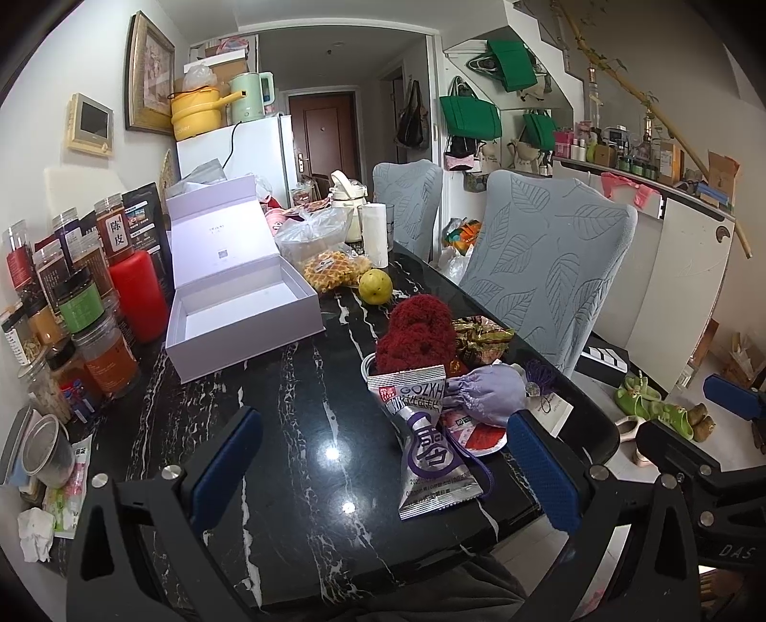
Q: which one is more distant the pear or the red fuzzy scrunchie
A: pear
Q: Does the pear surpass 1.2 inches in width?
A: yes
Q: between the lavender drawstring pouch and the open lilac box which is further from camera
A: open lilac box
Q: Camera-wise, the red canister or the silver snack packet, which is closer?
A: silver snack packet
